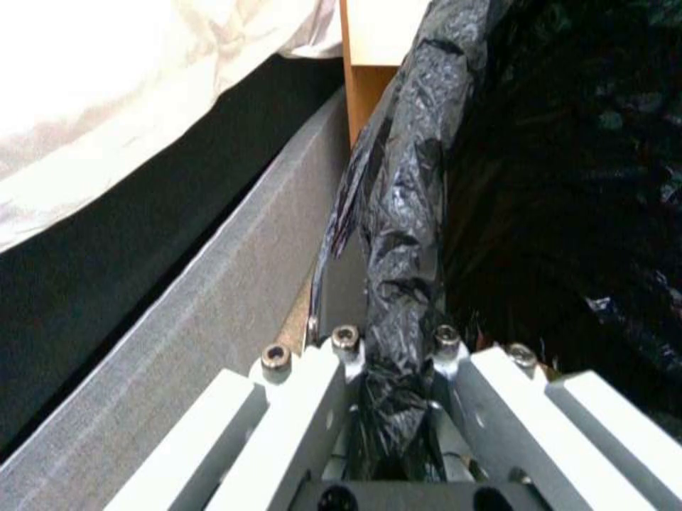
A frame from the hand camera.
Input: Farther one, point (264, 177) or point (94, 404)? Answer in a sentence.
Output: Point (264, 177), it's more distant.
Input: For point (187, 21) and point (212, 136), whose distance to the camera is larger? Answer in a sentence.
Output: Point (212, 136) is further.
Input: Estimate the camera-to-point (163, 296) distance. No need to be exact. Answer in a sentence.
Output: The depth is 0.42 m.
